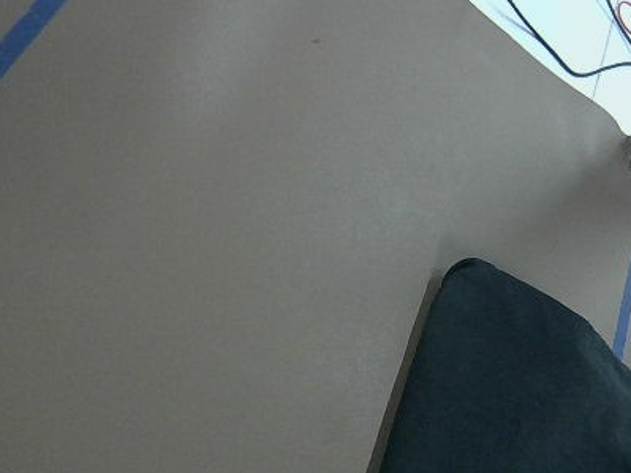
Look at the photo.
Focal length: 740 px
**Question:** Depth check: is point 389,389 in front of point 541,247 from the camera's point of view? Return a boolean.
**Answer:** true

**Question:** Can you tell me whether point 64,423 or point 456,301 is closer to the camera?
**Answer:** point 64,423

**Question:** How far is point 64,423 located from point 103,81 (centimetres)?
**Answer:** 16.1

